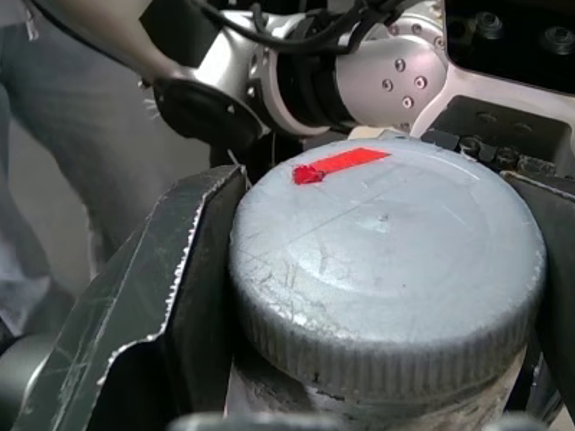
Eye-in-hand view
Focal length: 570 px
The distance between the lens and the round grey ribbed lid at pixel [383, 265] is 3 inches.
